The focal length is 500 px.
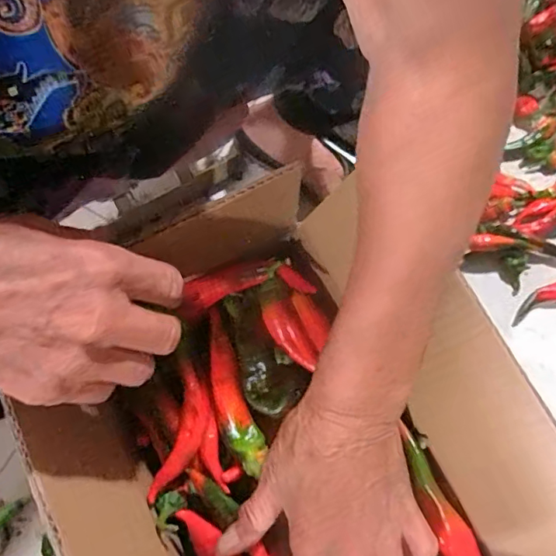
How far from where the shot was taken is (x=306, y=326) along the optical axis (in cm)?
34.9

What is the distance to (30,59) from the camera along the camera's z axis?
0.294 m

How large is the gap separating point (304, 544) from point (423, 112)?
0.244 m

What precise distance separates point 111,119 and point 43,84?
0.267 feet

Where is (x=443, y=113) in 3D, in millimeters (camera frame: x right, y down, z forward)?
(73, -72, 221)

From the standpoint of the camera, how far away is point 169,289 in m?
0.252

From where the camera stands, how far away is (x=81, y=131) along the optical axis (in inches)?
15.07

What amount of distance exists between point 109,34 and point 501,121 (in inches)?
9.41

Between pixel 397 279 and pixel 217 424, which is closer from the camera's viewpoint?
pixel 397 279

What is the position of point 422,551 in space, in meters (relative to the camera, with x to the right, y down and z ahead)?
(0.086, 0.163, 0.298)

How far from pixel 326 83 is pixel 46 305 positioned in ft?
1.011

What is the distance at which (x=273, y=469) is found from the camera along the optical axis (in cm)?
30.6

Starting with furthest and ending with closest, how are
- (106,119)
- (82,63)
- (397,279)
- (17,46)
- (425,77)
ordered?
(106,119)
(82,63)
(17,46)
(397,279)
(425,77)

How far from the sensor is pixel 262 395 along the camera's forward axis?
333 millimetres

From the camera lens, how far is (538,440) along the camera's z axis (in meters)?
0.268

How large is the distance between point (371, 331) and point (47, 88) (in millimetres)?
252

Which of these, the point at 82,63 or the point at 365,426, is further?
the point at 82,63

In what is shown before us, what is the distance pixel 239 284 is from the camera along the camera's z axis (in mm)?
368

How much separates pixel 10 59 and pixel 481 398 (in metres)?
0.331

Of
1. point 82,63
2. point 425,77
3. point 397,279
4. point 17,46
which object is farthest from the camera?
point 82,63

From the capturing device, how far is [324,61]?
1.298ft

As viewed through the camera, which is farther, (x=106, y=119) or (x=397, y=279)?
(x=106, y=119)

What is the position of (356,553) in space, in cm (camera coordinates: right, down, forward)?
(4.6, 16.0, 29.0)
